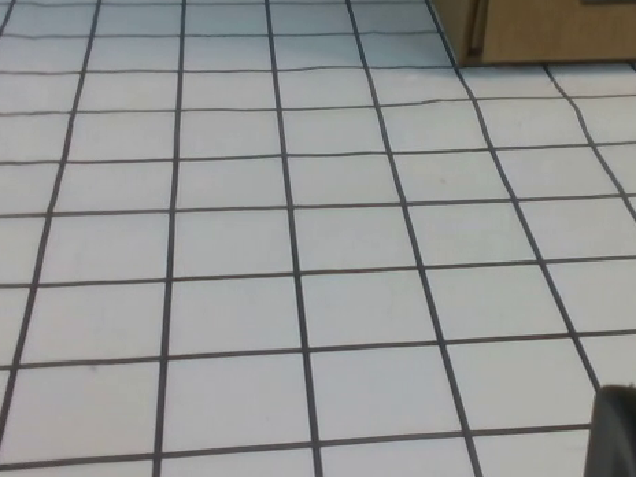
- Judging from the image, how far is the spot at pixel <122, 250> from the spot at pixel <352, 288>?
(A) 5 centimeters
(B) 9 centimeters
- B
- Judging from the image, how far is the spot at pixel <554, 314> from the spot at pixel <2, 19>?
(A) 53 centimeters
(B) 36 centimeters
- B
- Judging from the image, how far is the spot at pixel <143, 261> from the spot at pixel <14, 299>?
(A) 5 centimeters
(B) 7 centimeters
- A
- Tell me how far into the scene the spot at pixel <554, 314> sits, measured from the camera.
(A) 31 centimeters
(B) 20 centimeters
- A
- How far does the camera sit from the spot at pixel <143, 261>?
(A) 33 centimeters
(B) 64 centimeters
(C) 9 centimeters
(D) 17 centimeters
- A
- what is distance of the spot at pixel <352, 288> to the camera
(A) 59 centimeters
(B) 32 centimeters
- B
